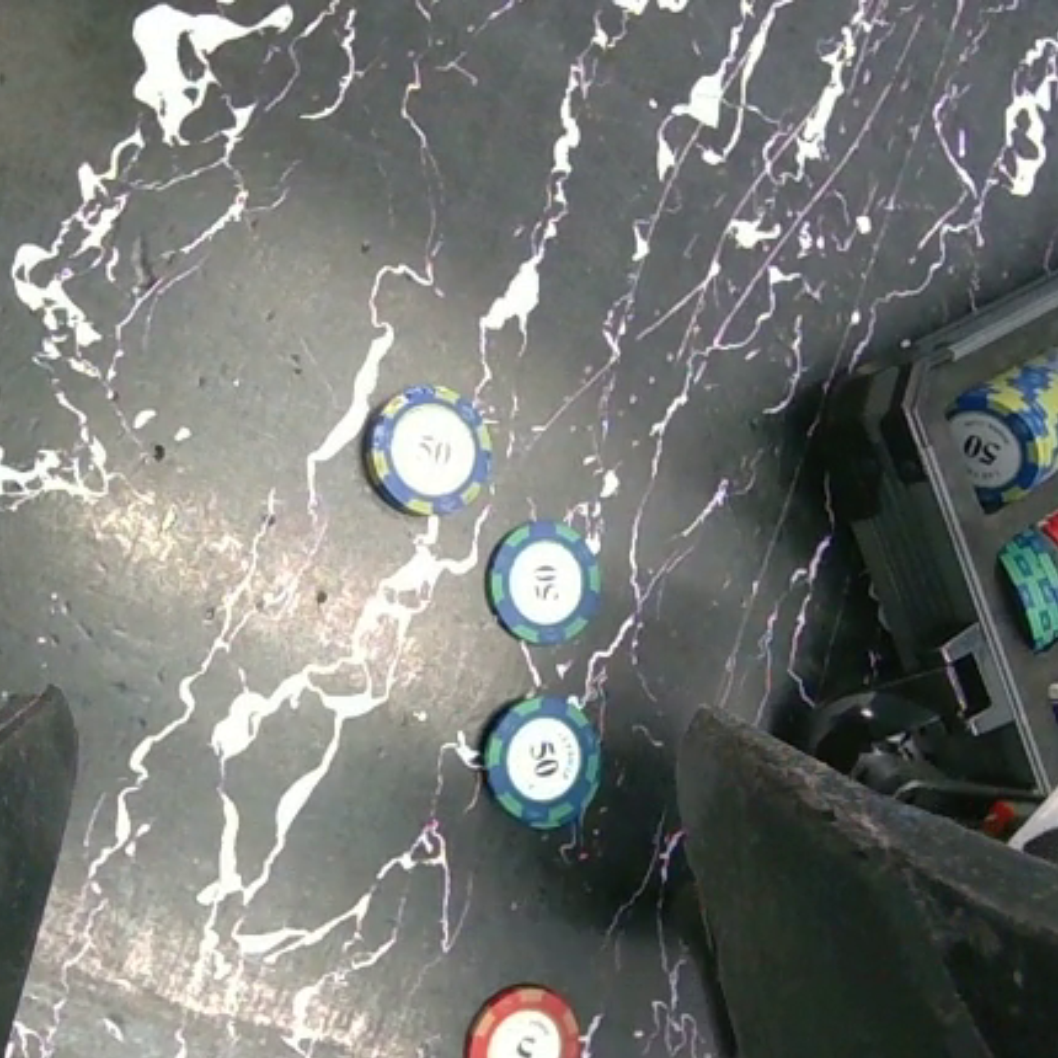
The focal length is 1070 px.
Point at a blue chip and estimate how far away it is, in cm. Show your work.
Pixel: (544, 739)
Opposite edges: (542, 697), (542, 827)
Size in the image = 827 - 697 = 130 px
Physical size ≈ 4.2 cm
Distance = focal length × physical size / size in the image = 1070 × 4.2 / 130 = 34.6 cm
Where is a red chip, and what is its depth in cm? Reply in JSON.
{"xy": [522, 1032], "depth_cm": 34.1}
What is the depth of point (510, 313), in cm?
34.5
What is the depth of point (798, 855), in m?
0.106
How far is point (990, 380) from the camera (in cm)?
35.0
